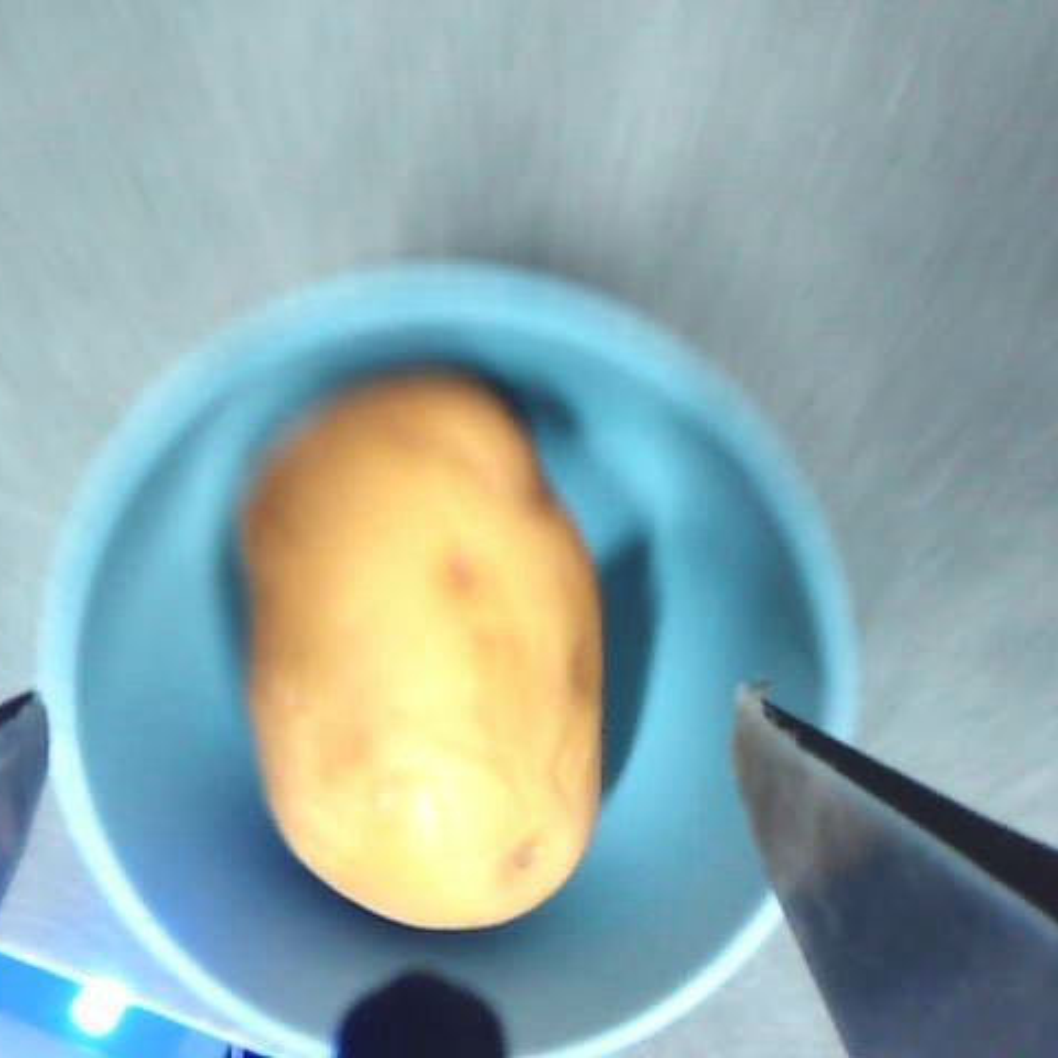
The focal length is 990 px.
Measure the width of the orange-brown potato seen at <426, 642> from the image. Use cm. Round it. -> It's about 6 centimeters across.
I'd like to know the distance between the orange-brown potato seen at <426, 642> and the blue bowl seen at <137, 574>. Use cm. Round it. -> ~6 centimeters
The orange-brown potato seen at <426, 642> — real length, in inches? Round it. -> Estimated 3 inches.
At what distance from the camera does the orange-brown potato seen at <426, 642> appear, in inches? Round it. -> I'd say 6 inches.
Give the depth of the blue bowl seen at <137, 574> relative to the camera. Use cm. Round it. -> The blue bowl seen at <137, 574> sits about 17 centimeters away.
